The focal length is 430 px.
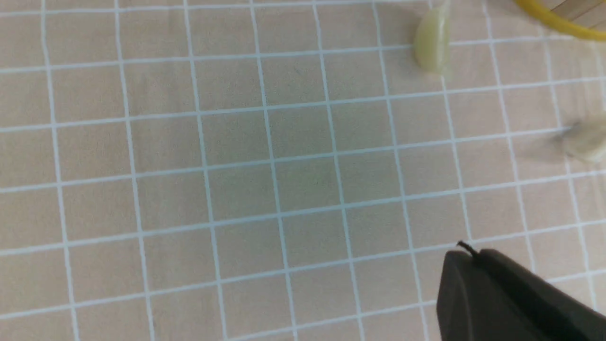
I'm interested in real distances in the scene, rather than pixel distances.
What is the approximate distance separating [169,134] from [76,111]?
0.202 feet

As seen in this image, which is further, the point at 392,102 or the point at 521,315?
the point at 392,102

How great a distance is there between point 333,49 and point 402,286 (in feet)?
0.63

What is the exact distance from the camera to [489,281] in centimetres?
9.5

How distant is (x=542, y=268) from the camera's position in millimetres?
350

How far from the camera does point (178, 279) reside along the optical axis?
0.960ft

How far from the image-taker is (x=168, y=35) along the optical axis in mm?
312

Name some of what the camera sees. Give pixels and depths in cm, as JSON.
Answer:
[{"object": "dumpling", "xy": [433, 40], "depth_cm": 33.9}]

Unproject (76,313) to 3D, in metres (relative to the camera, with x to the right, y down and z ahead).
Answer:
(-0.148, 0.089, 0.278)

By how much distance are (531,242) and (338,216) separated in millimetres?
164

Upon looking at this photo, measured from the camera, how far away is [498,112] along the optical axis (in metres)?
0.36

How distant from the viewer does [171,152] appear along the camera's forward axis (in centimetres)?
30.2

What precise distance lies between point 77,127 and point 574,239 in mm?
395

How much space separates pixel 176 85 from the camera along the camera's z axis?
0.31m

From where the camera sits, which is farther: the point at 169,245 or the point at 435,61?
the point at 435,61

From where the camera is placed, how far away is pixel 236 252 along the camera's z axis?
302 millimetres

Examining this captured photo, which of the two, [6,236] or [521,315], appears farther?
[6,236]

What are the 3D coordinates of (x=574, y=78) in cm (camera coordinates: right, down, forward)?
(24.1, -8.8, 38.5)
